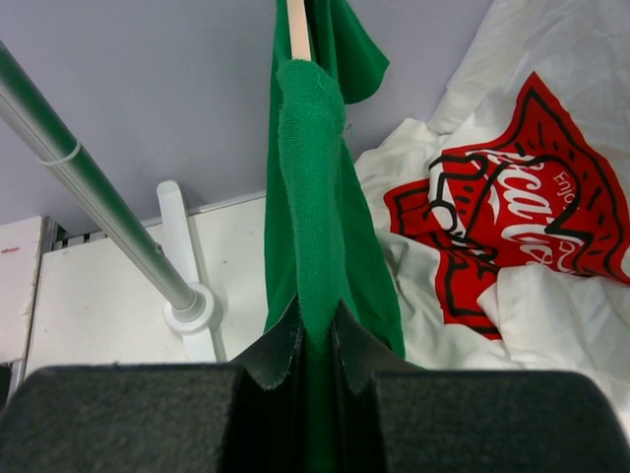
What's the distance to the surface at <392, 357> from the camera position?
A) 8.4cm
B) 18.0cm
A

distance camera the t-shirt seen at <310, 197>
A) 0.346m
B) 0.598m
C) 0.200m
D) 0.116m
D

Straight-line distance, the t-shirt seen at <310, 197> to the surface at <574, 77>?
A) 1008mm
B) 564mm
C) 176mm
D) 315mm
D

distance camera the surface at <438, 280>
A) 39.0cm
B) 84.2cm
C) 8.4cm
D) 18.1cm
A

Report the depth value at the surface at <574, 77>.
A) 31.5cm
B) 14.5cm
A

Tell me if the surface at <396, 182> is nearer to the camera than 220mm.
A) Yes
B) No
B

